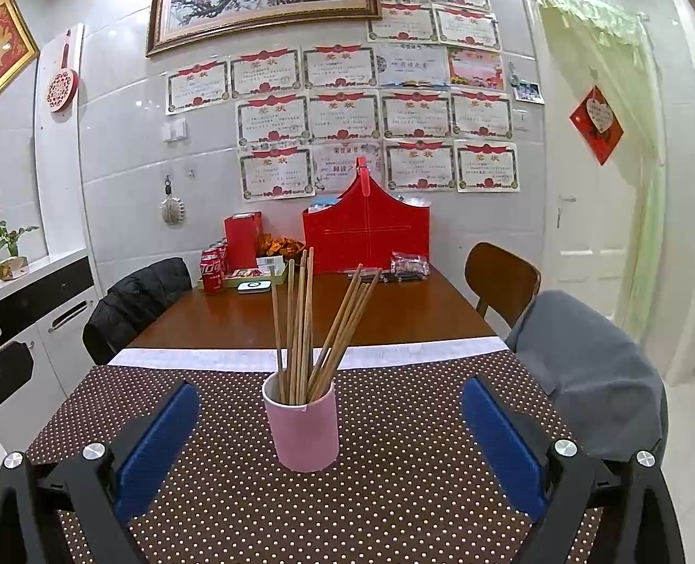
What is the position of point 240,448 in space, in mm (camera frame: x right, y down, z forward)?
(-139, 221, 383)

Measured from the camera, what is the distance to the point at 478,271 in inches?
42.26

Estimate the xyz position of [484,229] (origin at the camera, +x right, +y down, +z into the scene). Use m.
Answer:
(0.554, -0.213, 1.248)

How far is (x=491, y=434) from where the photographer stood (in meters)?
0.088

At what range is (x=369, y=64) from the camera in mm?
1045

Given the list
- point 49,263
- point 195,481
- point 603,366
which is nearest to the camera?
point 195,481

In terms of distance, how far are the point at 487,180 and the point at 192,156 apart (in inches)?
45.98

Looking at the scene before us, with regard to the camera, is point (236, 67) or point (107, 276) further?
point (107, 276)

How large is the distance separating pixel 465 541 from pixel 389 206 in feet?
3.020

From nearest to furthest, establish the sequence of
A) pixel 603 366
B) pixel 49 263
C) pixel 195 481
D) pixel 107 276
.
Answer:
pixel 195 481
pixel 603 366
pixel 49 263
pixel 107 276

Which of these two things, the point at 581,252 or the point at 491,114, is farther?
the point at 581,252

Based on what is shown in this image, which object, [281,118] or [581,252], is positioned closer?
[281,118]

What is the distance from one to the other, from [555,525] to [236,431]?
17.85 inches

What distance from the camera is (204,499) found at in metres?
0.296

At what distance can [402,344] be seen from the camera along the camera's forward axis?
2.046 feet

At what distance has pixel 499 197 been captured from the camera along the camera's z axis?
1207 millimetres

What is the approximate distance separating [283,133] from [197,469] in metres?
1.116

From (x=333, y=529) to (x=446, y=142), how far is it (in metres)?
1.235

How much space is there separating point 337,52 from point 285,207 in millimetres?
643

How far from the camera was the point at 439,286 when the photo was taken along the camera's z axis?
92.6 centimetres

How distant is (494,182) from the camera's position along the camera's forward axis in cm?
118.8

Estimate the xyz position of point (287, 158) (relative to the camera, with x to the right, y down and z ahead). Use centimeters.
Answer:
(-21.8, -45.9, 115.9)

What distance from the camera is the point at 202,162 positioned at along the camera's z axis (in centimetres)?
115.0
